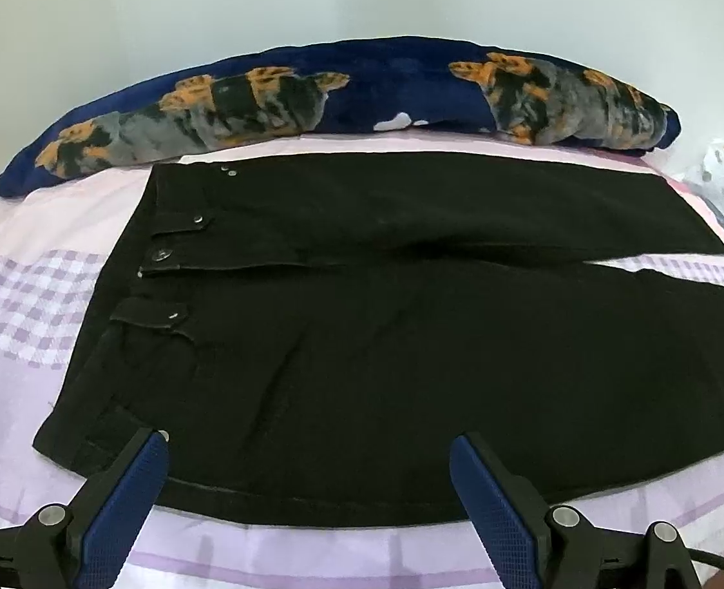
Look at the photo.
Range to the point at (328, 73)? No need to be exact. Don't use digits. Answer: Forty-four centimetres
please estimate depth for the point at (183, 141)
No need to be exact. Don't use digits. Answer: Forty-five centimetres
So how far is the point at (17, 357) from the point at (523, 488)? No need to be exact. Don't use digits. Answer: Forty-one centimetres
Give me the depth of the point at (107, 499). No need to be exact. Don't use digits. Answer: Six centimetres
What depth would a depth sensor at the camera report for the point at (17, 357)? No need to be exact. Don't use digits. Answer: Twenty-seven centimetres
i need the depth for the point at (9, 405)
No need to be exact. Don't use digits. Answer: Twenty-three centimetres
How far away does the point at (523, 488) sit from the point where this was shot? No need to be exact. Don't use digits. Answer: Eight centimetres
